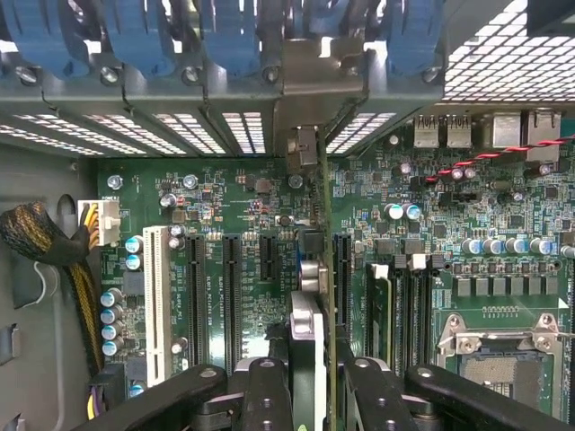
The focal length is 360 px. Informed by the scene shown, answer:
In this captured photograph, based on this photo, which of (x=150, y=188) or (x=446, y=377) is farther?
(x=150, y=188)

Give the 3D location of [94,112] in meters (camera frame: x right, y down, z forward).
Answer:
(-0.055, -0.031, 0.100)

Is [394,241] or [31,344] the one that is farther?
[394,241]

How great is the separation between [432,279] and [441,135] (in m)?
0.079

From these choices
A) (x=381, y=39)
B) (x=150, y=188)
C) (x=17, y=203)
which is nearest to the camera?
(x=381, y=39)

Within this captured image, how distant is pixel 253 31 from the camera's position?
0.258ft

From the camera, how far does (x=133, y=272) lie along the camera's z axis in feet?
0.637

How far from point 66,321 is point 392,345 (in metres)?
0.176

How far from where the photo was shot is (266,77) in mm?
90

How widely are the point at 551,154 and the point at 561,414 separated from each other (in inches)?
6.18

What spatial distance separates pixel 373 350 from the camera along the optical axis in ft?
0.648

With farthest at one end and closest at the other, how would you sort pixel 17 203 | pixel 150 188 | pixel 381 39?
pixel 150 188 > pixel 17 203 > pixel 381 39

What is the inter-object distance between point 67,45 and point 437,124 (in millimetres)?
168

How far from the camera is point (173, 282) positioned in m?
0.199

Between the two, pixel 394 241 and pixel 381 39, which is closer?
pixel 381 39

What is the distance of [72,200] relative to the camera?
186mm

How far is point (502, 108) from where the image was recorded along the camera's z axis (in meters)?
0.168

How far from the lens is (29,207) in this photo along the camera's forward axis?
13.3 cm

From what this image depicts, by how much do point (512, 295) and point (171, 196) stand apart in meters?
0.204

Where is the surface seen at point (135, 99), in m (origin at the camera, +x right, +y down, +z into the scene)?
(-0.039, -0.031, 0.091)

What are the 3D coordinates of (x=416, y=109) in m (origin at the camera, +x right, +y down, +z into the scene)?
(0.038, -0.032, 0.103)

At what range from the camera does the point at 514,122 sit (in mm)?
174

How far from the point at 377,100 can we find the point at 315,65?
0.019 m
